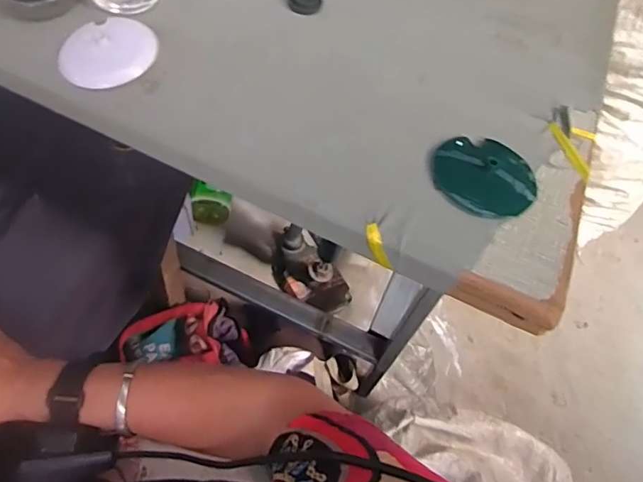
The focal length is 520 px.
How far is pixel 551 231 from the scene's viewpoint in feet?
1.23

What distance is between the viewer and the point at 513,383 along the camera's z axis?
3.501ft

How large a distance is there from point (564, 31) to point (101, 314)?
1.845 ft

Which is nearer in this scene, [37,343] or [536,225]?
[536,225]

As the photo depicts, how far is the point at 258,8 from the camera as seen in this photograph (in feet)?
1.52

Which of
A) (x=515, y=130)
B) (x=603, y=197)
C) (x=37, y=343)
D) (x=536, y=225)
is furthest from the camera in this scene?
(x=603, y=197)

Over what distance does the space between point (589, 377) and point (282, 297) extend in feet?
2.13

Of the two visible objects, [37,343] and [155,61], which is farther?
[37,343]

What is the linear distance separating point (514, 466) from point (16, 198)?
0.80m

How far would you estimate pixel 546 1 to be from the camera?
52.9 centimetres

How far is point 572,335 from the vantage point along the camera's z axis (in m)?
1.14

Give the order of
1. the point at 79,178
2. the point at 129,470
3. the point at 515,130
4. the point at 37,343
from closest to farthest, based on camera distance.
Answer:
the point at 515,130, the point at 37,343, the point at 79,178, the point at 129,470

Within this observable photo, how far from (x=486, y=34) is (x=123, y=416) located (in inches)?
18.09

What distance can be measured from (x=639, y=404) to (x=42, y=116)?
3.611 ft

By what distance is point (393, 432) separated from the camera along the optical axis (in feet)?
2.45

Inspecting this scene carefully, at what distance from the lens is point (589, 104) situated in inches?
17.76

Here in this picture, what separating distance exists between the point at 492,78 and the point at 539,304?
21.0cm

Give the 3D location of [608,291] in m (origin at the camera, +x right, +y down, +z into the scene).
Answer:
(0.606, 0.104, 1.156)

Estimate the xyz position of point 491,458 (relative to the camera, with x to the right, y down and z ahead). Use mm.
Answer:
(258, 331, 836)

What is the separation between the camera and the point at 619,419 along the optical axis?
1013 mm

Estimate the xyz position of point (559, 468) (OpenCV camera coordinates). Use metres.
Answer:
(0.365, 0.349, 0.852)

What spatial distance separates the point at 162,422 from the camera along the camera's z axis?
1.337ft

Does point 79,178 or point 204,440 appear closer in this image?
point 204,440
